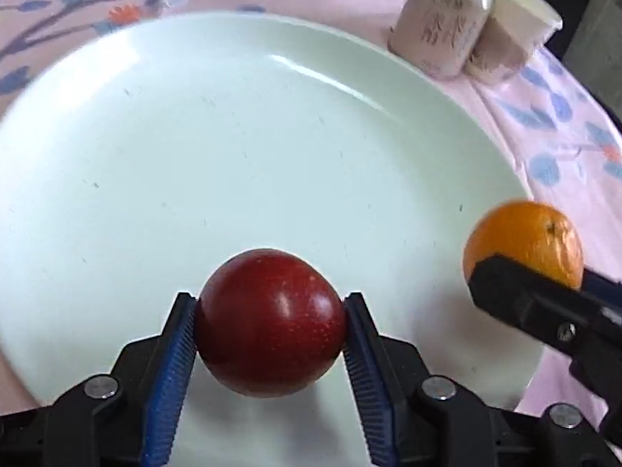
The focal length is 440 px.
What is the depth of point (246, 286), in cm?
10.7
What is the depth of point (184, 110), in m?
0.228
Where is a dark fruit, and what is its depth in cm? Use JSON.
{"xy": [268, 318], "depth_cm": 10.2}
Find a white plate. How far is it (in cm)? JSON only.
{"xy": [182, 142], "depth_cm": 21.5}
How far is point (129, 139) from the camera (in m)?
0.207
